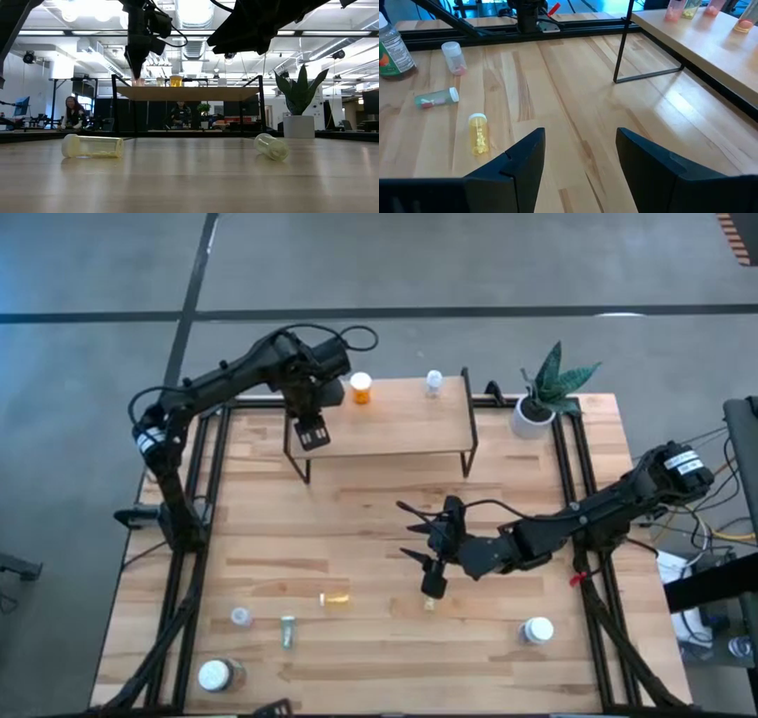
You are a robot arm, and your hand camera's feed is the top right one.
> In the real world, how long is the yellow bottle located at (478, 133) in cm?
~6.3 cm
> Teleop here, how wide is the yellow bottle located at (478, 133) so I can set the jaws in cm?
~2.6 cm
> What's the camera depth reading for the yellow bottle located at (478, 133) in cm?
~29.7 cm
